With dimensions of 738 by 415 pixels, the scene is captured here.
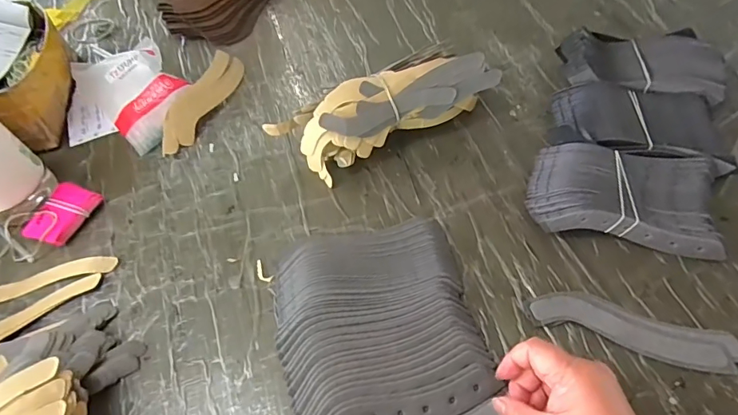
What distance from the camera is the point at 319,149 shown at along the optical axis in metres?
0.49

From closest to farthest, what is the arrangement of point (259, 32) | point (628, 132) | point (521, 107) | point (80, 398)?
point (80, 398) < point (628, 132) < point (521, 107) < point (259, 32)

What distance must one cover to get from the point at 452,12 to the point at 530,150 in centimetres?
27.1

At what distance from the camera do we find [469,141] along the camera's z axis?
521 mm

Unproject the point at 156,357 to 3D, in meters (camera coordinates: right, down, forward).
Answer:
(-0.193, 0.137, 0.406)

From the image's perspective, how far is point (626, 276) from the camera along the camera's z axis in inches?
16.34

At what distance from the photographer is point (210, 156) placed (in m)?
0.53

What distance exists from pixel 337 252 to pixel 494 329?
0.16 m

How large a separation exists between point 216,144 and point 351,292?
0.27 meters

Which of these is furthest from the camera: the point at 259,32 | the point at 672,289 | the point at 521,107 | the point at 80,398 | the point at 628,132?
the point at 259,32

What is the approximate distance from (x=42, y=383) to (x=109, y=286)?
116 mm

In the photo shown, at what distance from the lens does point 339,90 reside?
1.561 ft

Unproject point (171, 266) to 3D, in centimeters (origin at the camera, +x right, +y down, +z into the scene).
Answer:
(-20.2, 6.1, 45.7)

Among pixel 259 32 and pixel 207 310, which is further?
pixel 259 32

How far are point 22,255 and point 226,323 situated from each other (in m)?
0.24

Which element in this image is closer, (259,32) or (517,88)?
(517,88)

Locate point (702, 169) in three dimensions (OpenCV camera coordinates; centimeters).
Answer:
(32.8, -3.7, 44.0)

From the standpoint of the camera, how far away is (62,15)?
2.300 feet

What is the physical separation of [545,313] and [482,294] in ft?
0.18

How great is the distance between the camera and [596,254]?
0.43m

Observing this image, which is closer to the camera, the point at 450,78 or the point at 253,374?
the point at 253,374

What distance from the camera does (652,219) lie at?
41.5cm

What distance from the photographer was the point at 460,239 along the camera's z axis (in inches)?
17.73
